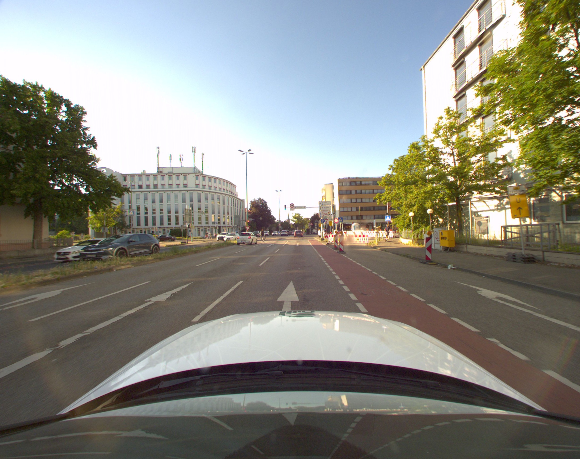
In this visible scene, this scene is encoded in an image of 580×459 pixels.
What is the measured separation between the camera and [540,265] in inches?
298

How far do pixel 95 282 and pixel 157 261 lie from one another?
191 inches

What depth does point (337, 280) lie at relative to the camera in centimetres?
666

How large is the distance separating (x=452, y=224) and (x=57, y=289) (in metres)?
25.7

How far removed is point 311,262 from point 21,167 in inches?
1093

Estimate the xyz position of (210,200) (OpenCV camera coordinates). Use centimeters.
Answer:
(-2892, -956, 7466)

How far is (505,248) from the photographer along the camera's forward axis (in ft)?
31.6

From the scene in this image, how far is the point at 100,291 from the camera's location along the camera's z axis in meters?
5.85

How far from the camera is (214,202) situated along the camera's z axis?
76.2m

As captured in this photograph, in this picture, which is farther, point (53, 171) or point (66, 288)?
point (53, 171)

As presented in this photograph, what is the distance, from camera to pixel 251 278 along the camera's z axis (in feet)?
23.5

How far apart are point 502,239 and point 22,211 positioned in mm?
38635

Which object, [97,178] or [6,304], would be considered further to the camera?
[97,178]

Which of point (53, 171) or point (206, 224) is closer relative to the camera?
point (53, 171)

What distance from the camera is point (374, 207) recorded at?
72.6 meters

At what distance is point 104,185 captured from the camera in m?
22.6

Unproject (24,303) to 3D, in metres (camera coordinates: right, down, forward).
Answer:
(-6.22, 1.70, 5.01)

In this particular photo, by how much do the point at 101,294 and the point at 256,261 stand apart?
20.7ft

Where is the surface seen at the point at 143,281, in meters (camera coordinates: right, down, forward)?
(-4.92, 1.70, 7.07)

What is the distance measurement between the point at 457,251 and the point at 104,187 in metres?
31.2

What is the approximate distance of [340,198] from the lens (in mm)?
72131

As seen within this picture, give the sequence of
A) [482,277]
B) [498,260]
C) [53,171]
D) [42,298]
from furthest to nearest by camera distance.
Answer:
[53,171] > [498,260] > [482,277] > [42,298]

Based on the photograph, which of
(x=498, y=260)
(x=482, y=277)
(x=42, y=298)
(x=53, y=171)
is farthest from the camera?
(x=53, y=171)
